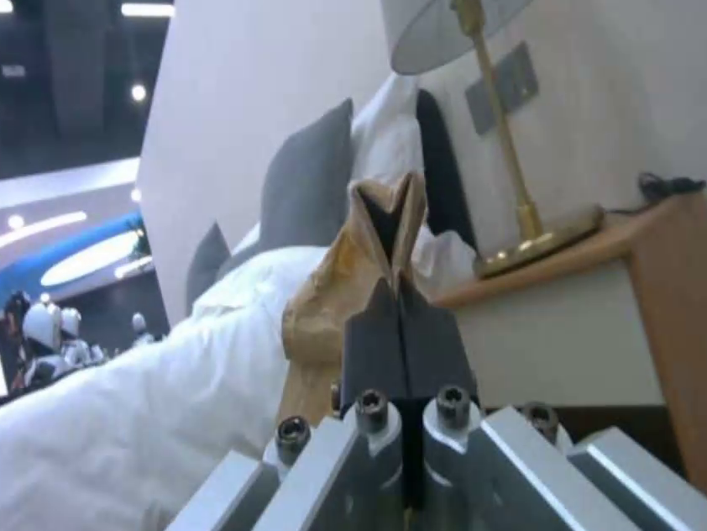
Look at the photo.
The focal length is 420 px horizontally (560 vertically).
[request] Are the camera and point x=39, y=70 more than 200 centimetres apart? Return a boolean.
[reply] true
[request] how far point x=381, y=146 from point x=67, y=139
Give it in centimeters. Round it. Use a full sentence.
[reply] The distance separating point x=381, y=146 and point x=67, y=139 is roughly 524 centimetres.
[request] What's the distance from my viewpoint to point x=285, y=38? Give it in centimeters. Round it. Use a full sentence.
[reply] Point x=285, y=38 sits 163 centimetres from the camera.
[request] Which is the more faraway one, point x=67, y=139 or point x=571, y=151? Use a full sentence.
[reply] Between point x=67, y=139 and point x=571, y=151, the more distant from the lens is point x=67, y=139.
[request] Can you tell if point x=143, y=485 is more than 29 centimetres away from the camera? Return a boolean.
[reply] true
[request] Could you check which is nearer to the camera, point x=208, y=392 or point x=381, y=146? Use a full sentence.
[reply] Looking at point x=208, y=392 and point x=381, y=146, what sits nearer the lens is point x=208, y=392.
